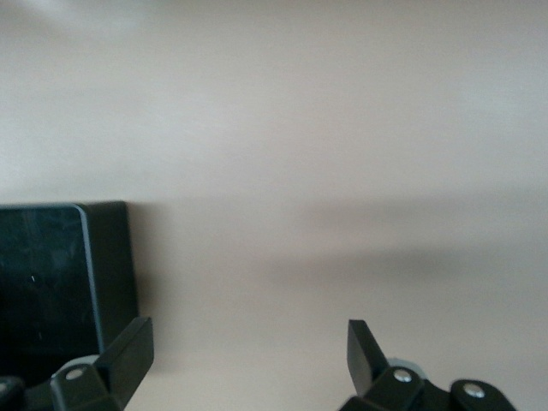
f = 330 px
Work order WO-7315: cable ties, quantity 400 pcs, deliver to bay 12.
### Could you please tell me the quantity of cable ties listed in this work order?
400 pcs

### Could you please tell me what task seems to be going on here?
The gripper may be approaching or handling the dark object on the left, though the exact task isn't clear.

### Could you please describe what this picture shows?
A plain, pale surface with soft shadows is seen from a gripper's camera, with a dark, box-like object at the left and black gripper fingers along the bottom edge.

### Report fingertip-to-box located at column 51, row 274 range. Round it.
About 44 cm straight-line.

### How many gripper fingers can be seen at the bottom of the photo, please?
Two fingers

